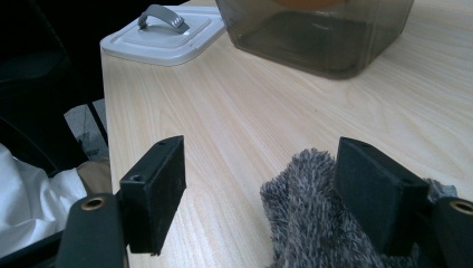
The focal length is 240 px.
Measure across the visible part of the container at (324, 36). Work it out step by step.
Actual size ≈ 20.0 cm
Opposite edges: (231, 39), (395, 39)
Size in the image = 395 - 231 = 164 px
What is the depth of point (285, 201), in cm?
15.4
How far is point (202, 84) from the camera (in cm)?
31.3
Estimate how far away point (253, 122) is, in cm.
24.4
